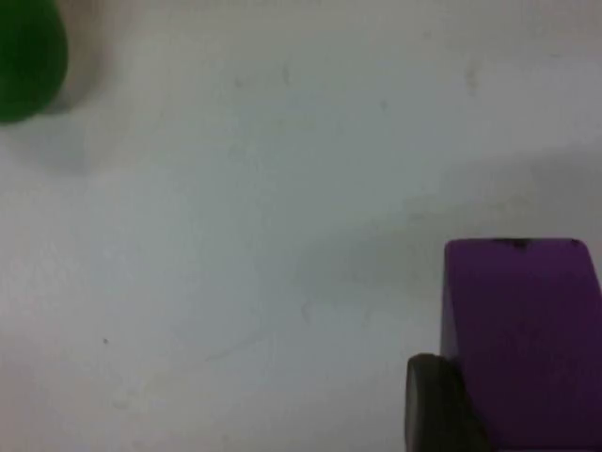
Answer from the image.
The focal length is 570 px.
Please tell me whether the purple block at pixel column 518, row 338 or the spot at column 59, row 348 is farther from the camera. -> It would be the spot at column 59, row 348.
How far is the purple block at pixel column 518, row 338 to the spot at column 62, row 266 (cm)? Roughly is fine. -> ~17 centimetres
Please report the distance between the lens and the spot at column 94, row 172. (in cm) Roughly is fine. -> Somewhere near 21 centimetres.
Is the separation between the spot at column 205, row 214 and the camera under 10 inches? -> Yes.
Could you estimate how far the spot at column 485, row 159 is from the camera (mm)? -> 217 millimetres or so.
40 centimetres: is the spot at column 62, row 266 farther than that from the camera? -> No.
